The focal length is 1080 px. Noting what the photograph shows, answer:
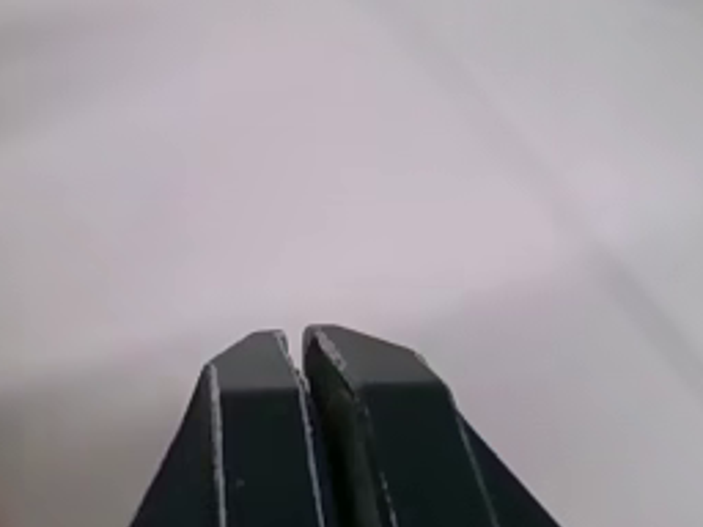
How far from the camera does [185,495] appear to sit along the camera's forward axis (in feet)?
0.23

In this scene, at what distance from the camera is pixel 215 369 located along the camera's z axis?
8.0cm

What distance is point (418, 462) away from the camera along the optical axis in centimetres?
7.1

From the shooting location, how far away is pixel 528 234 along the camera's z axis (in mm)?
260

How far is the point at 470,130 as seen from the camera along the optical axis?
0.920 ft

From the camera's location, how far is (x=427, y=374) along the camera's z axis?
0.261 ft

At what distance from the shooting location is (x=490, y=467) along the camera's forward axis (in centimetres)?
7.3
